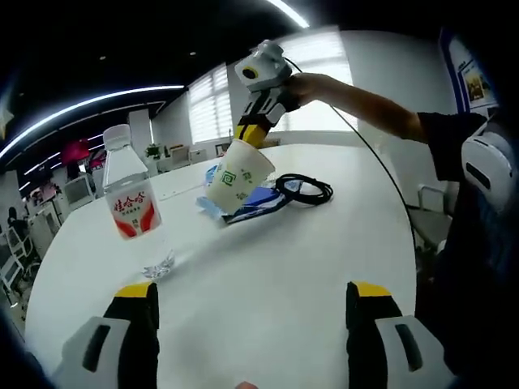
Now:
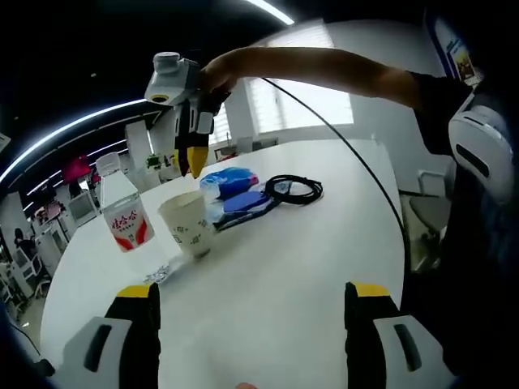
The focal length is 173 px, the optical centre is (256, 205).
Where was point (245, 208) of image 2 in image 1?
[255, 203]
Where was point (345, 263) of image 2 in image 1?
[360, 265]
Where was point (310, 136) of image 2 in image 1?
[313, 140]
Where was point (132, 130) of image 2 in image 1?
[135, 118]
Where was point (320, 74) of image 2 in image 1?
moved
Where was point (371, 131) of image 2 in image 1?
[376, 141]
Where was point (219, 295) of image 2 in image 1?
[231, 293]
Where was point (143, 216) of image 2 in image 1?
[151, 200]
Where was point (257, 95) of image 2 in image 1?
hidden
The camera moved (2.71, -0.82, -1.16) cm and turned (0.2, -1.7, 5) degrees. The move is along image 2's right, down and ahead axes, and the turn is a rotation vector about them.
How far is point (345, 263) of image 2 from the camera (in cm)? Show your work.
In image 1: (360, 265)
Lens distortion: too large to triangulate
Depth: about 16.9 cm
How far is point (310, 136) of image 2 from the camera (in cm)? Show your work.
In image 1: (313, 140)
Lens distortion: too large to triangulate
Depth: about 227.5 cm
